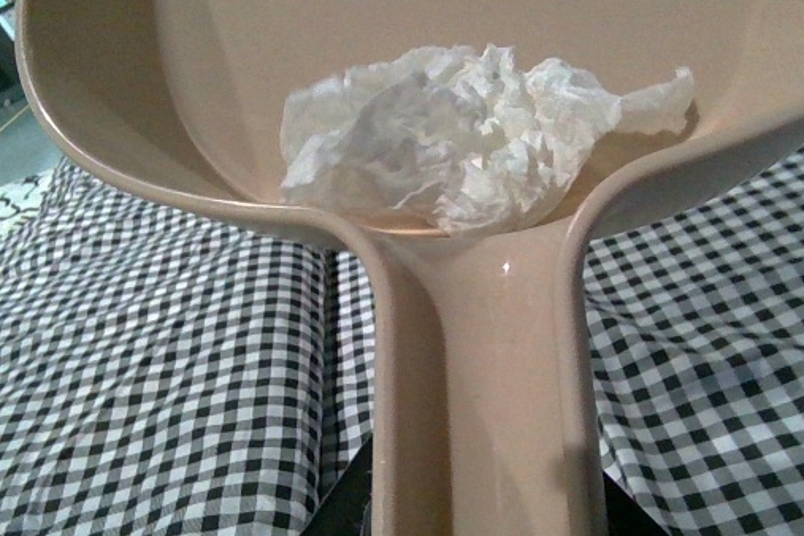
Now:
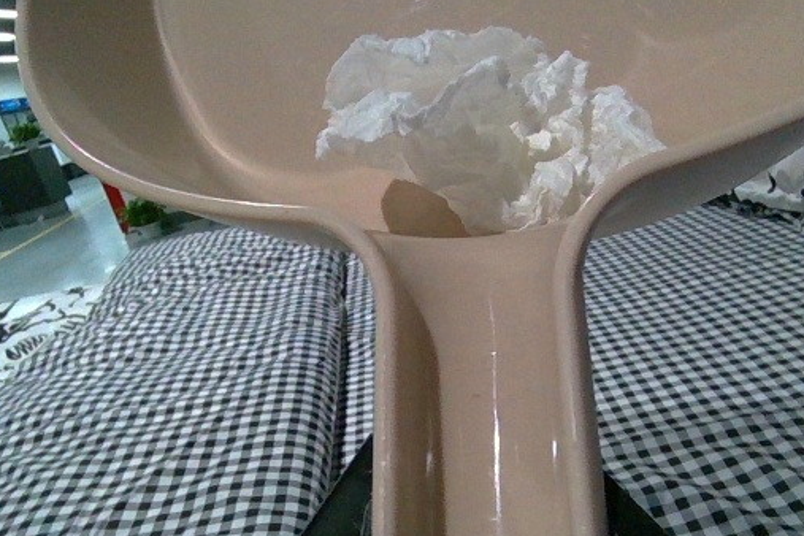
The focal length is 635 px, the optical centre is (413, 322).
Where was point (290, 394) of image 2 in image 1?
[263, 280]
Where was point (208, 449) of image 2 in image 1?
[168, 365]
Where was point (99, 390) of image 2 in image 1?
[41, 302]
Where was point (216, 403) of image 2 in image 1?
[175, 302]
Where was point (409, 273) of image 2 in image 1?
moved
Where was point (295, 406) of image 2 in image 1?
[270, 296]
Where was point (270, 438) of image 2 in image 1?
[240, 343]
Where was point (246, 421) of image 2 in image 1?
[211, 323]
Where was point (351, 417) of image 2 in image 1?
[345, 297]
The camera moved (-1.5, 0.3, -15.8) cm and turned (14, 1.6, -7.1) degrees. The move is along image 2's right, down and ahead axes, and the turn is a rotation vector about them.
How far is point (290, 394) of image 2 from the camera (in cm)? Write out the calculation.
Match in image 1: (263, 280)
Lens distortion: small
Corrected for the turn = (263, 280) rotated by (-14, -1.6, 7.1) degrees = (239, 416)
Shift in x = 239 - 290 = -51 px
Pixels from centre = 239 - 413 = -174 px
Depth = (focal length * move right - pixels from centre * move ahead) / shift = (635 * (-1.5) - (-174) * (-15.8)) / (-51) = (-952.5 - 2749.2) / (-51) = -3701.7 / (-51) = 72.6 cm
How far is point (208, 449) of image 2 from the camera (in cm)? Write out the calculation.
Match in image 1: (168, 365)
Lens distortion: small
Corrected for the turn = (168, 365) rotated by (-14, -1.6, 7.1) degrees = (123, 494)
Shift in x = 123 - 208 = -85 px
Pixels from centre = 123 - 413 = -290 px
Depth = (focal length * move right - pixels from centre * move ahead) / shift = (635 * (-1.5) - (-290) * (-15.8)) / (-85) = (-952.5 - 4582) / (-85) = -5534.5 / (-85) = 65.1 cm
